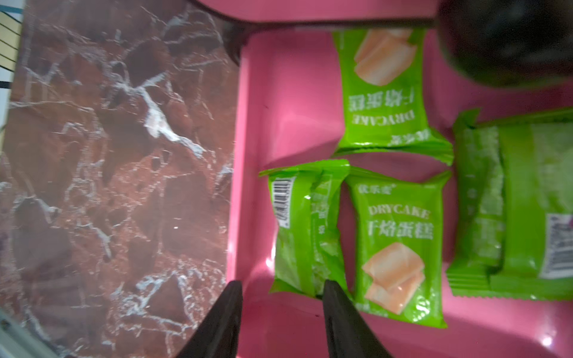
Input: How far laterally do the gripper fingers have to travel to be aligned with the green cookie packet at (x=398, y=208)? Use a full sentence.
Output: Lining my fingers up with the green cookie packet at (x=398, y=208) takes a sideways move of 2.3 in right.
Input: How far does the hand need to go straight ahead to be even with the green cookie packet at (x=398, y=208)? Use a full sentence.
Output: For the fingertips to be even with the green cookie packet at (x=398, y=208), the arm must advance 0.8 in.
Input: Give the two-axis move, ignoring depth, that centers the gripper on the pink plastic drawer at (x=289, y=113). Use a full sentence.
Output: The lateral and vertical move bringing the gripper in line with the pink plastic drawer at (x=289, y=113) is 0.2 in right and 2.5 in up.
Input: How much reach is still needed along the approach axis to get level with the pink plastic drawer at (x=289, y=113)? Use a full sentence.
Output: The fingertips would draw level with the pink plastic drawer at (x=289, y=113) after a forward move of 2.6 in.
